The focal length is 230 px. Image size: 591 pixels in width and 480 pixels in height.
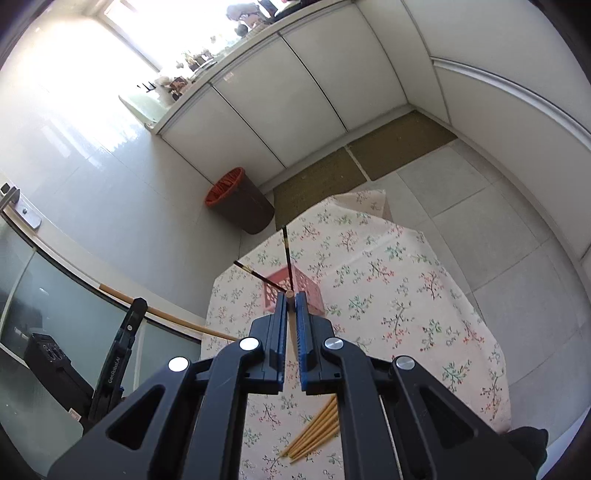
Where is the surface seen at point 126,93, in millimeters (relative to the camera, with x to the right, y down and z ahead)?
(-924, -845, 805)

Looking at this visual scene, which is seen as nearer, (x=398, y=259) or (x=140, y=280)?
(x=398, y=259)

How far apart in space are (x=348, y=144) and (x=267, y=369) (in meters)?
1.305

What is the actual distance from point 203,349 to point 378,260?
20.90 inches

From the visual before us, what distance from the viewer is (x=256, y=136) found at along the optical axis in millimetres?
1083

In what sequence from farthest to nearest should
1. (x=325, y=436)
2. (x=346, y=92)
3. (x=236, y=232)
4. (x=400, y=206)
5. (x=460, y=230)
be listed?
(x=236, y=232) > (x=346, y=92) > (x=400, y=206) > (x=460, y=230) > (x=325, y=436)

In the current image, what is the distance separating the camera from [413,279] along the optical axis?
361 millimetres

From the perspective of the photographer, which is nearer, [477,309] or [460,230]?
[477,309]

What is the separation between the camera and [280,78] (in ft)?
2.824

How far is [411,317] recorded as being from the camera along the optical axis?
32.7cm

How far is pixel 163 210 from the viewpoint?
0.862m

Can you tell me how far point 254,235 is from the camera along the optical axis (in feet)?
4.033

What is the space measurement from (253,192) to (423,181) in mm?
785

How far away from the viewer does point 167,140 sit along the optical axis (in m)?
1.019

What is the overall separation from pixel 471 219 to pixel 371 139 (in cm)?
73.5

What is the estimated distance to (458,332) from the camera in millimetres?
262

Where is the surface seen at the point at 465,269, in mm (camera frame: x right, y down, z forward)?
(504, 74, 516)
